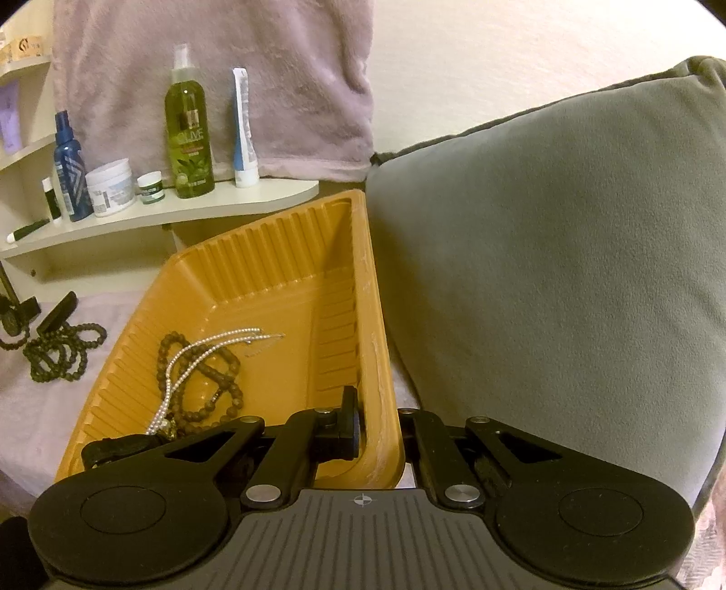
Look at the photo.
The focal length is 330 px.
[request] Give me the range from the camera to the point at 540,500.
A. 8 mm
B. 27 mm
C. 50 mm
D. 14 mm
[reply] C
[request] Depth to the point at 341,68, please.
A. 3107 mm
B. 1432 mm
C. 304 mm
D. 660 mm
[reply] C
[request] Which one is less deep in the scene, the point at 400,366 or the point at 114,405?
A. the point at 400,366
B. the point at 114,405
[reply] B
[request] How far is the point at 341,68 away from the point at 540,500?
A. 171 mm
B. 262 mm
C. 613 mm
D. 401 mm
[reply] D
